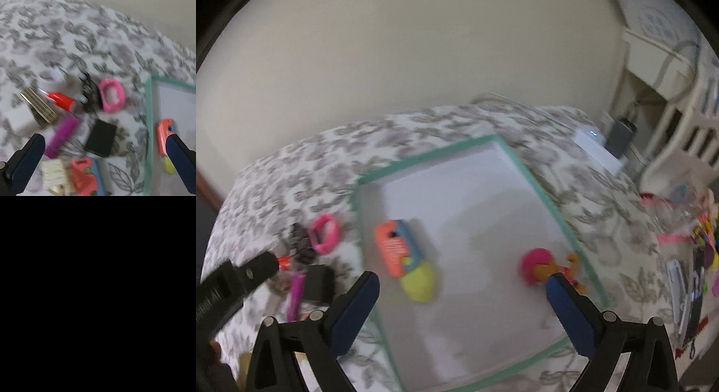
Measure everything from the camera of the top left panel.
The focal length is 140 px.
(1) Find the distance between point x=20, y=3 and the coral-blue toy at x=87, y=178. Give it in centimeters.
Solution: 58.1
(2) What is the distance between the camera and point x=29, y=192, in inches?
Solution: 6.7
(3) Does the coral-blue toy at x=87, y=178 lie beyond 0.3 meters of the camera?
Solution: No
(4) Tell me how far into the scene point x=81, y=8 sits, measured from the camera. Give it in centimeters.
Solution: 39.9
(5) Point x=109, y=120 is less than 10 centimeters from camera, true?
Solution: No
